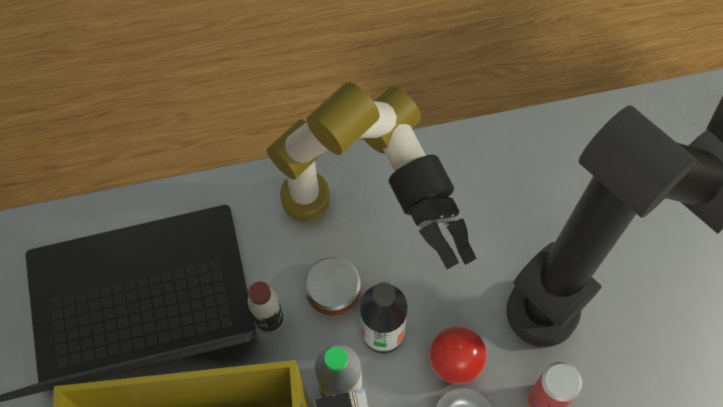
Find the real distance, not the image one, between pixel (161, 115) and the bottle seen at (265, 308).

1.25 meters.

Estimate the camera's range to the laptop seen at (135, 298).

1.38 meters.

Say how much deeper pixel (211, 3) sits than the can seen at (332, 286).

1.18 meters.

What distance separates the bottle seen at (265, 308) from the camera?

1.27 meters.

